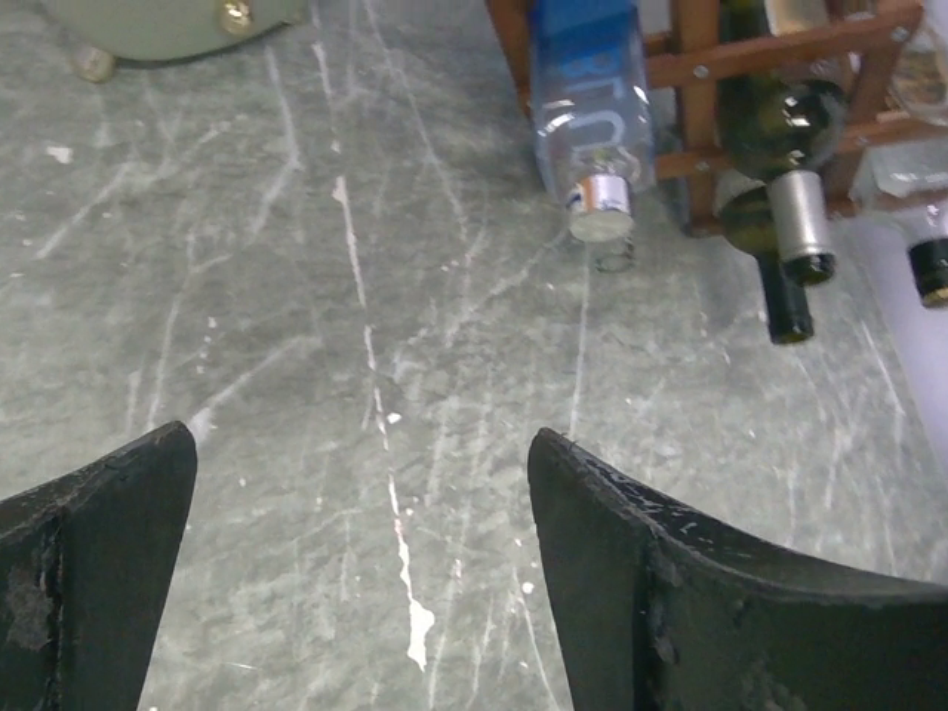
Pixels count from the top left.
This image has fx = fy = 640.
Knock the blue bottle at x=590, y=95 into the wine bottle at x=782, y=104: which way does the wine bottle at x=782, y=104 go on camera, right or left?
Right
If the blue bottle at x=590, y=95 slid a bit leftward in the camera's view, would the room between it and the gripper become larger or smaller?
Smaller
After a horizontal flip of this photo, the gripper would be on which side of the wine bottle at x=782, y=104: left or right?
Right
